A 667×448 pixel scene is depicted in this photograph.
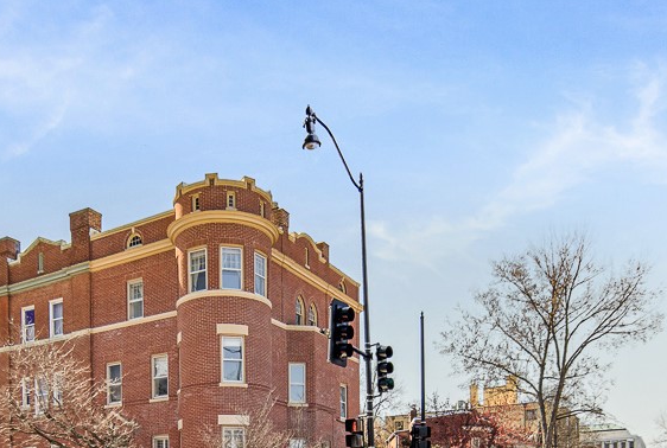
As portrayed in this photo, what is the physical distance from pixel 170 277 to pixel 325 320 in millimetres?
9328

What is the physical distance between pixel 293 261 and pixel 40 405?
1212 cm

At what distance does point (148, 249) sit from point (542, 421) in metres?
24.2

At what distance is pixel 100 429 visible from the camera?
3363 centimetres

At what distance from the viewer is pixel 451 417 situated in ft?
204

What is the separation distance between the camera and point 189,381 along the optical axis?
36.1 metres

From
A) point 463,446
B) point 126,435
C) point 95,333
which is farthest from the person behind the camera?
point 463,446

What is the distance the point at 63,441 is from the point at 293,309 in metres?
10.7

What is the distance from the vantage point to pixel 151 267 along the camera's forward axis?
3956cm

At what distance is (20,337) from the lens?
43.5m

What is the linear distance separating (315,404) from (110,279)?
953cm

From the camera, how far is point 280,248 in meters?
40.9

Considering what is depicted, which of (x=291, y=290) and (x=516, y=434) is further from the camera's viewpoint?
(x=516, y=434)

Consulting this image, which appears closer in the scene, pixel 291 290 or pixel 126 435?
pixel 126 435

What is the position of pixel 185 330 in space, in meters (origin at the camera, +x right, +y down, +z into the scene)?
(-5.22, 3.78, 36.67)

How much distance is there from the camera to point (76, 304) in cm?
4186

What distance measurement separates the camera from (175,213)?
38651 mm

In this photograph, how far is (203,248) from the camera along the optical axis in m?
36.6

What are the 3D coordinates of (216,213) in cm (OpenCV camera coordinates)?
(-413, -36, 3638)

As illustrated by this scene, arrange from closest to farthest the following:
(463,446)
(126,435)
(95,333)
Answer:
(126,435)
(95,333)
(463,446)

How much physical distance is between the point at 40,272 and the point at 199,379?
11663 mm

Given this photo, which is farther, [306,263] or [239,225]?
[306,263]

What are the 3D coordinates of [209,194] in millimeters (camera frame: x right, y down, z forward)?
(-4429, -1052, 36798)
